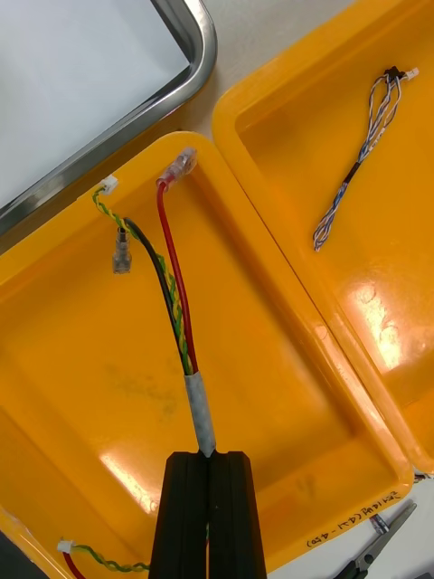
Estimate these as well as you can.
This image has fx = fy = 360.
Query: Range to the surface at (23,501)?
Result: Roughly 29.9 centimeters
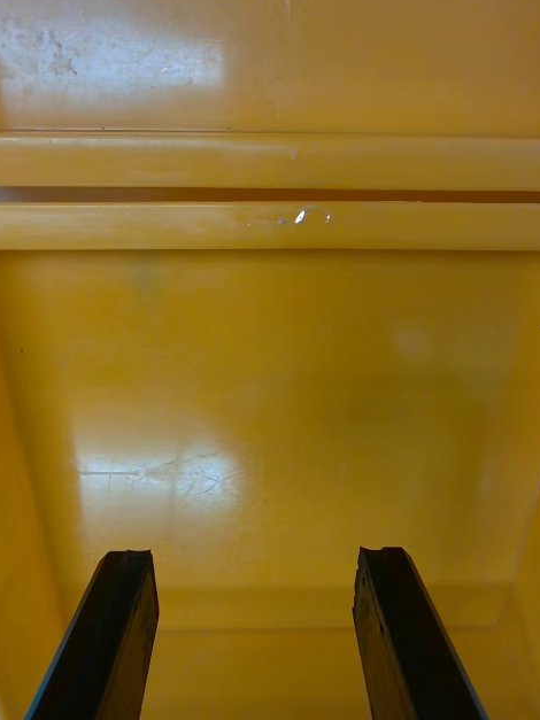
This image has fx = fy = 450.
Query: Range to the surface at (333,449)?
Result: Roughly 25.2 centimeters
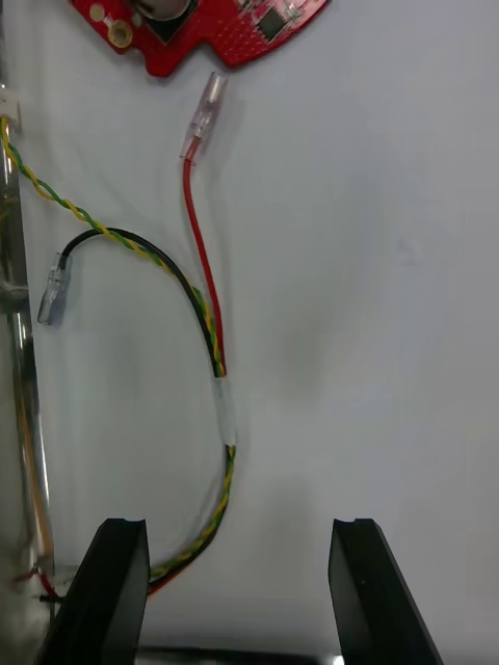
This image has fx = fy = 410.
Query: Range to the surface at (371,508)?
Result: Roughly 14.3 centimeters
